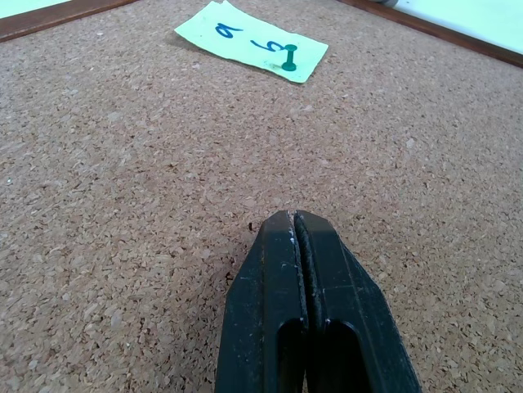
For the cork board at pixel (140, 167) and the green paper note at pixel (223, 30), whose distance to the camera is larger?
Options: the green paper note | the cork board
the green paper note

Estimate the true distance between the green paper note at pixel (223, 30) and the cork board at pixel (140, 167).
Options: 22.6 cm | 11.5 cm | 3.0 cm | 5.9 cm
11.5 cm

